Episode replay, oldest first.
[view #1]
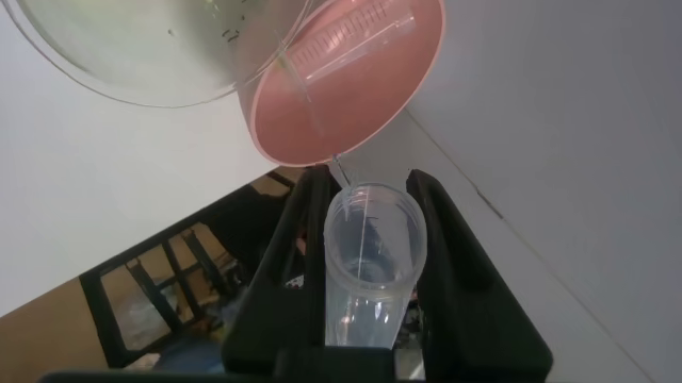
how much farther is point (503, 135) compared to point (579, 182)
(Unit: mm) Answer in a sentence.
Subtracting the depth of point (579, 182) from that of point (503, 135) gives 47mm.

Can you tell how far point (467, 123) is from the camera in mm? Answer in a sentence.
The camera is separated from point (467, 123) by 357mm.

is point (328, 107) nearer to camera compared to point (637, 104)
No

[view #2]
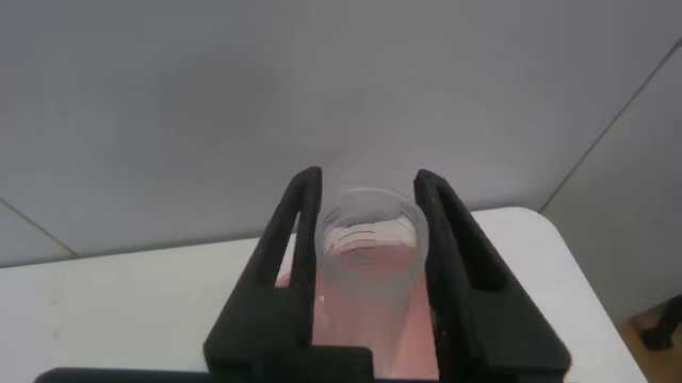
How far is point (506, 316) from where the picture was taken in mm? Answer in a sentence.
Point (506, 316) sits 71mm from the camera.

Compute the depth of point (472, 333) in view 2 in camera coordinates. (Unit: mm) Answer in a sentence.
The photo places point (472, 333) in view 2 at a depth of 68mm.

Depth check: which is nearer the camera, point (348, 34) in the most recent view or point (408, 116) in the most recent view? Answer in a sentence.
Weighing point (348, 34) in the most recent view against point (408, 116) in the most recent view for camera distance, the nearer is point (348, 34) in the most recent view.

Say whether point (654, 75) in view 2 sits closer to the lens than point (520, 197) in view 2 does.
Yes

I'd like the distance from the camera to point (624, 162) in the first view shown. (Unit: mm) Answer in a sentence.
Looking through the camera, point (624, 162) in the first view shown is about 236mm away.

